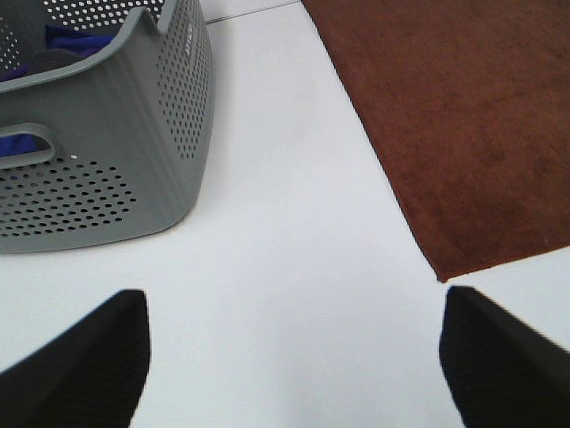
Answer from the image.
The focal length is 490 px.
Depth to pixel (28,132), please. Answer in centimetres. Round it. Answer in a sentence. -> Relative to the camera, pixel (28,132) sits at a depth of 28 centimetres.
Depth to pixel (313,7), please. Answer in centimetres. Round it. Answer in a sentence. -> Relative to the camera, pixel (313,7) sits at a depth of 66 centimetres.
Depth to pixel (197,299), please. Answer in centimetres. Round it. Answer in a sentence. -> Relative to the camera, pixel (197,299) sits at a depth of 41 centimetres.
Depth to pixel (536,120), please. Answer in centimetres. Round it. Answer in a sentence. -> Relative to the camera, pixel (536,120) sits at a depth of 48 centimetres.
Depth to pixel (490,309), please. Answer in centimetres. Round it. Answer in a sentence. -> Relative to the camera, pixel (490,309) sits at a depth of 10 centimetres.
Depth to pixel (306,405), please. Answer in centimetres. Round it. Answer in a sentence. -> Relative to the camera, pixel (306,405) sits at a depth of 35 centimetres.
